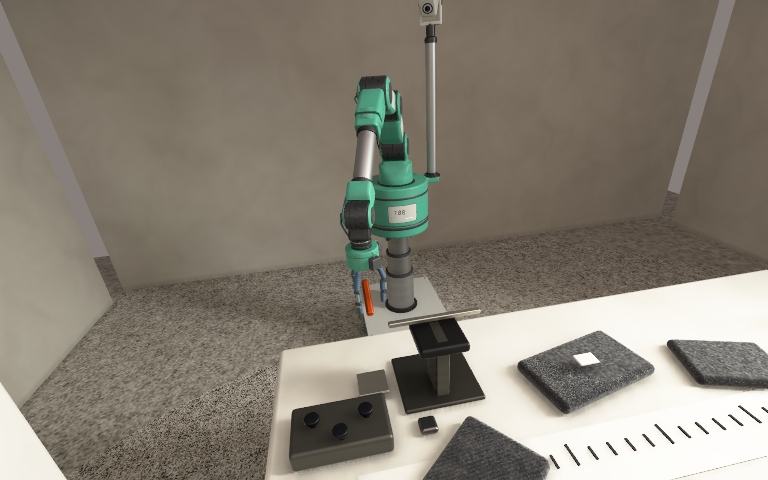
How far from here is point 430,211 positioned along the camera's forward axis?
3.45 meters

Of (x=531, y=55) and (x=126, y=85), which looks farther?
(x=531, y=55)

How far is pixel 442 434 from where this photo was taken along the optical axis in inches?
38.05

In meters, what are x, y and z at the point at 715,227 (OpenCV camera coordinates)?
(3.036, -0.114, 3.339)

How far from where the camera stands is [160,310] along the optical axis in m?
2.92

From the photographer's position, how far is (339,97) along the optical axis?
9.530 ft

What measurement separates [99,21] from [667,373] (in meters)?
3.61

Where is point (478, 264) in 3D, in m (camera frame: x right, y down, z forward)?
(0.846, 0.219, 3.265)

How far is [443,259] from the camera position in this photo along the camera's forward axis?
3.39 metres

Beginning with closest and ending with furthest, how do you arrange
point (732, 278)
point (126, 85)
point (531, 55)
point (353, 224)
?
point (353, 224), point (732, 278), point (126, 85), point (531, 55)

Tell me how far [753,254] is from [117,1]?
5208mm

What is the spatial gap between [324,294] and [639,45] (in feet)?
11.29

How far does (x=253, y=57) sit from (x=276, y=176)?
0.90 metres

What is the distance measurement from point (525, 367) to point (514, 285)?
75.31 inches

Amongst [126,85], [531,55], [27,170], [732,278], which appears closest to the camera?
[732,278]

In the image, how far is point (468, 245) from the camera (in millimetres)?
3622

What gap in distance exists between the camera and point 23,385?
2.13m

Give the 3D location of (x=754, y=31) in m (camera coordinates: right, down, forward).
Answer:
(2.901, -1.633, 2.855)

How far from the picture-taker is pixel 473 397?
3.445 feet

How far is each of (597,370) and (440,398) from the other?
1.558 feet

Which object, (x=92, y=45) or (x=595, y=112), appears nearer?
(x=92, y=45)

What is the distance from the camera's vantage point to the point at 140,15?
247.6cm

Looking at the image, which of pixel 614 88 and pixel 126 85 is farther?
pixel 614 88
